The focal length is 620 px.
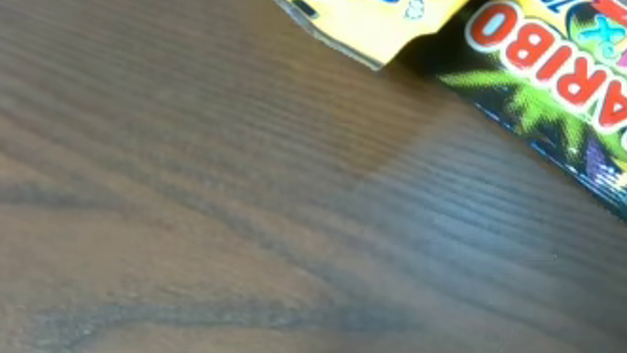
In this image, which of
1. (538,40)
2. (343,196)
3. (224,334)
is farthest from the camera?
(538,40)

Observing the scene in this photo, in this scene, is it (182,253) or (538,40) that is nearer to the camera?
(182,253)

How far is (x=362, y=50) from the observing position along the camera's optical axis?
0.205 m

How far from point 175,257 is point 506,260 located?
4.35 inches

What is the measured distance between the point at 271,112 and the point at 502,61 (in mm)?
91

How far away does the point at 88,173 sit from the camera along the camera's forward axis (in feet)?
0.739

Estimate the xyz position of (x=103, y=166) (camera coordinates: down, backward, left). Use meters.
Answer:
(-0.003, -0.227, 0.075)

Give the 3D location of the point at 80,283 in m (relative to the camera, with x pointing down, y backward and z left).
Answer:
(0.035, -0.203, 0.075)

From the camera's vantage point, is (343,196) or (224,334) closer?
(224,334)

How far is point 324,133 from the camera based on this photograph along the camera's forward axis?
23.1cm

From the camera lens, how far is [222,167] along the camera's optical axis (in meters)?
0.225

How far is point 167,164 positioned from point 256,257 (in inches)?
1.99

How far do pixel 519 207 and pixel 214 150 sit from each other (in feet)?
0.365

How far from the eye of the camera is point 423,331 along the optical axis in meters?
0.189

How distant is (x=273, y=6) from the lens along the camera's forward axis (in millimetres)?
267

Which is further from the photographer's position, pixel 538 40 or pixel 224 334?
pixel 538 40

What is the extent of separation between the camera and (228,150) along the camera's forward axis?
229 millimetres

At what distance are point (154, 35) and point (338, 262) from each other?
12.7 centimetres

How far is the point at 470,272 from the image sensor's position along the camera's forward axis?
19.8 cm

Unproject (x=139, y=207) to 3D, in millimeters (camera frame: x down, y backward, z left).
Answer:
(11, -217, 60)

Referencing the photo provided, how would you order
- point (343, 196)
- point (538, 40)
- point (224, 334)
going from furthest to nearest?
point (538, 40) → point (343, 196) → point (224, 334)

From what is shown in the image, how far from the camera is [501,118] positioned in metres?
0.228

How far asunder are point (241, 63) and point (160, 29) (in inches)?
1.56
